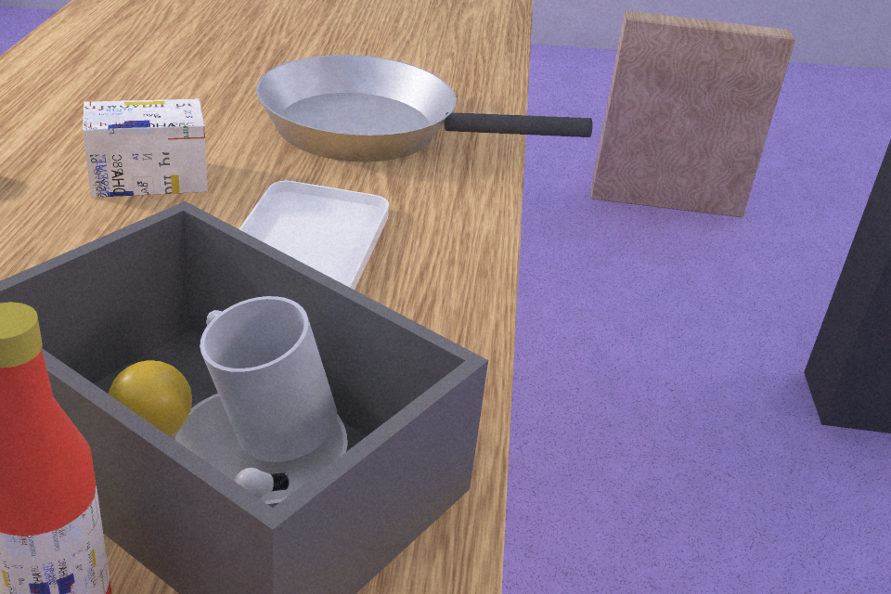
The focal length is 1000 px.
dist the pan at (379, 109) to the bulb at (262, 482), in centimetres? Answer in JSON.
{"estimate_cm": 71.0}
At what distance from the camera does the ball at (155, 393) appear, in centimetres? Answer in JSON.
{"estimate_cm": 67.2}
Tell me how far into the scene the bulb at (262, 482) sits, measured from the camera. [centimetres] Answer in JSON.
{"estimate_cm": 65.7}
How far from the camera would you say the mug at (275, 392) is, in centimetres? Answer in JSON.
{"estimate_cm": 65.9}
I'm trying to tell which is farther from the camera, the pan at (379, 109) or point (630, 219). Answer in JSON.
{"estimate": "point (630, 219)"}
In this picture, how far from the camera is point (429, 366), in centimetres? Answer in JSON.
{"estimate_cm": 68.9}
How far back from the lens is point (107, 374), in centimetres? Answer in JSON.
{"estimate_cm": 79.7}
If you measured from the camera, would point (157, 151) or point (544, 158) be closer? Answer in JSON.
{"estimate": "point (157, 151)"}
